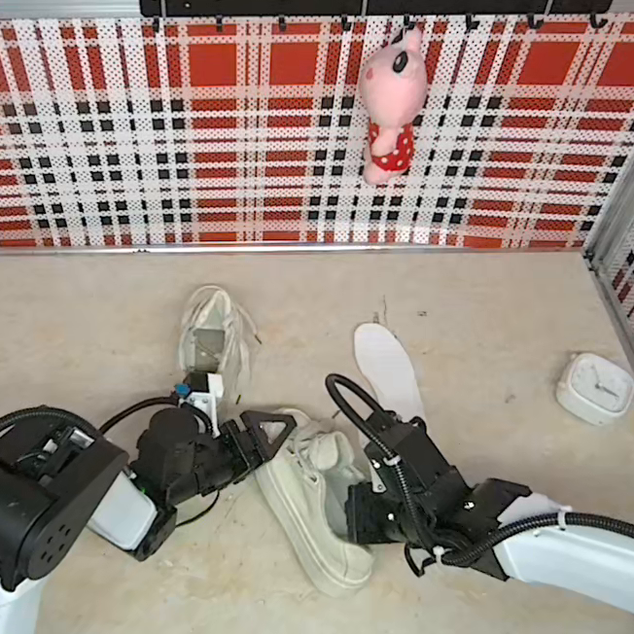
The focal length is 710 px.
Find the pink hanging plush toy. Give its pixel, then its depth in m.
(394, 78), 0.917 m
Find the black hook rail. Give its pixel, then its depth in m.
(282, 5), 0.896 m
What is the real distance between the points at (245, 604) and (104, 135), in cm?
71.3
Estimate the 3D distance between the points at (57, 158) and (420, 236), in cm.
63.8
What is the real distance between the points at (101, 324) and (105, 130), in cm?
30.4
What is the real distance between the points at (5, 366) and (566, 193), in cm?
95.2
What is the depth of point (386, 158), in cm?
100.5
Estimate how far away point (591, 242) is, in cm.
125.0
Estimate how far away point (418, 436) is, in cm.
69.2
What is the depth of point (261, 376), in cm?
108.6
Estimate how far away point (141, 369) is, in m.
1.089
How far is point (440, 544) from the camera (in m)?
0.639
